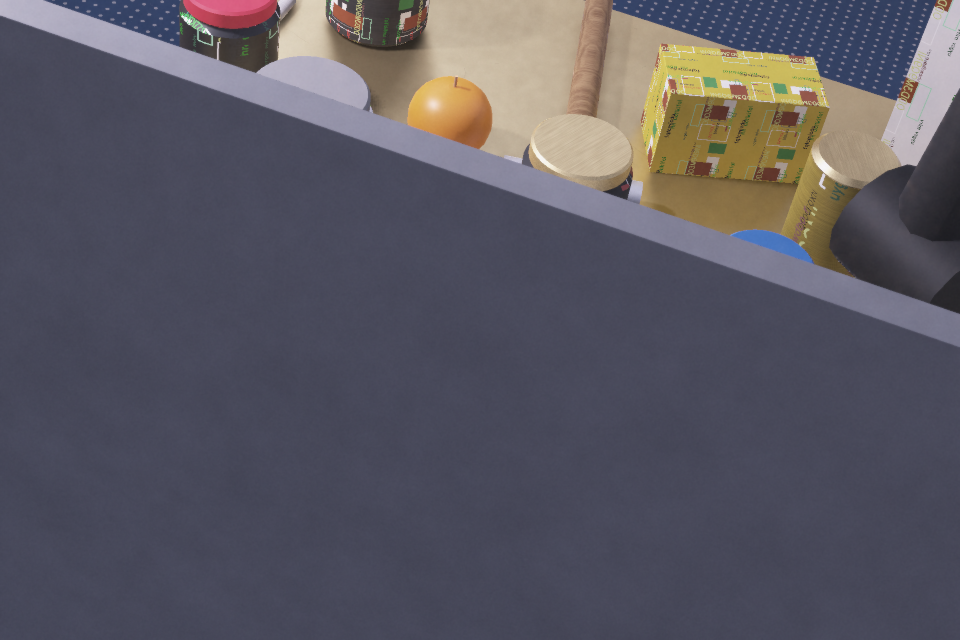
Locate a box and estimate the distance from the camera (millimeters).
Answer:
[732,113], 1224 millimeters

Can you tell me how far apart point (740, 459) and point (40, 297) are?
37.4 cm

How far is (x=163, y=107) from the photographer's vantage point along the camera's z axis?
2.295 feet

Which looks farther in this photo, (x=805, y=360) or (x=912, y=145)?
(x=912, y=145)

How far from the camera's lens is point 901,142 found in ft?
3.979

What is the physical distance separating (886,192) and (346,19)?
0.557m

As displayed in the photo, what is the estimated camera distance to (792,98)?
1.223m

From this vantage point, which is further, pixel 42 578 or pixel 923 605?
pixel 42 578

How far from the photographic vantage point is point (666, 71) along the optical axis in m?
1.228

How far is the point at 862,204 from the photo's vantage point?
0.933 metres

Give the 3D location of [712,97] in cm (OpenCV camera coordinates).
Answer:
(18.1, -17.3, 121.2)

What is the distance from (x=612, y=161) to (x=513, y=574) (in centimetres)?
38.4

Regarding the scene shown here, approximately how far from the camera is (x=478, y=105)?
1.205 m

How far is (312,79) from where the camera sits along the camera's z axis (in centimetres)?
106.1

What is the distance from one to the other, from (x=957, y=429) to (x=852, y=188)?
0.462 m

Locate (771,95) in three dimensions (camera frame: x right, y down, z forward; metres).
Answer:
(0.229, -0.176, 1.222)

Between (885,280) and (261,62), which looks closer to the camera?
(885,280)

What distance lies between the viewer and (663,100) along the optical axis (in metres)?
1.231
